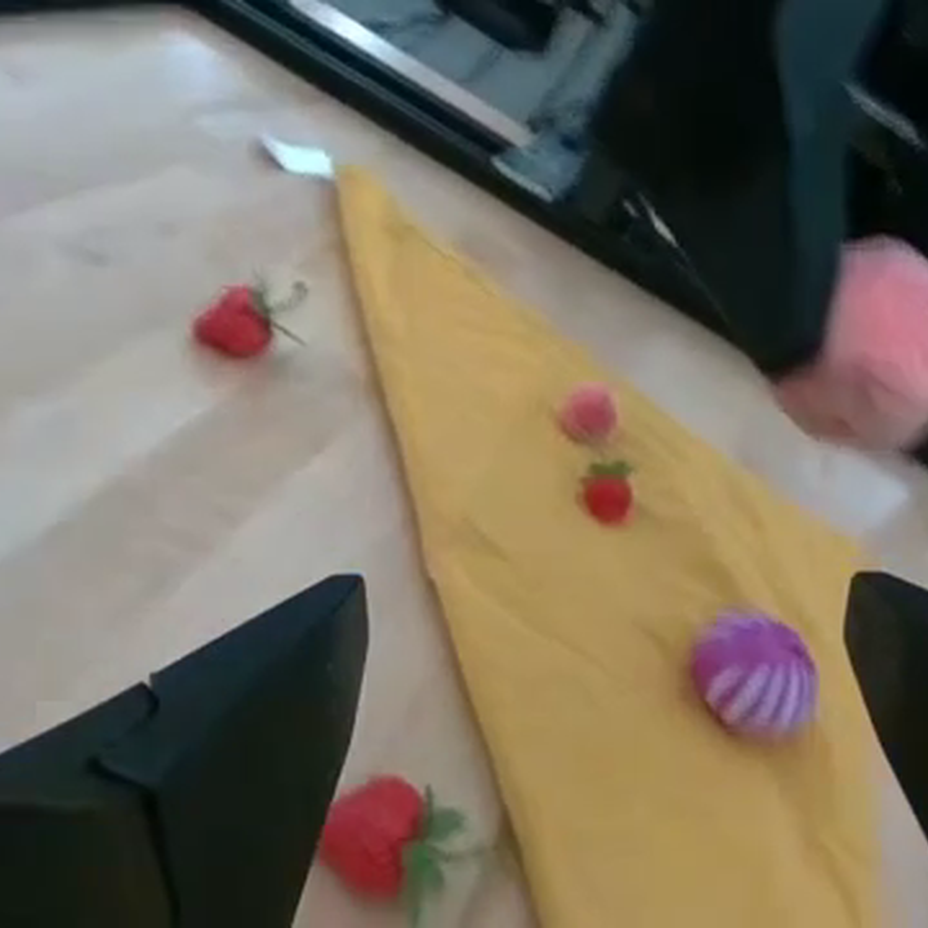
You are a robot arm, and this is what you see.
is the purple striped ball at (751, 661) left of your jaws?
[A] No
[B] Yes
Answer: A
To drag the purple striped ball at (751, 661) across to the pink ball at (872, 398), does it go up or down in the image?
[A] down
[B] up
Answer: B
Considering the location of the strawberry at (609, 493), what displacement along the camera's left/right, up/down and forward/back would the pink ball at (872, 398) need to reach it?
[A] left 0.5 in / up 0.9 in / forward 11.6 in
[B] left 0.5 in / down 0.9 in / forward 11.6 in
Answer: B
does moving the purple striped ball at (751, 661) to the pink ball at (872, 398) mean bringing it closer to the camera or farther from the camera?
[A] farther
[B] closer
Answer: B
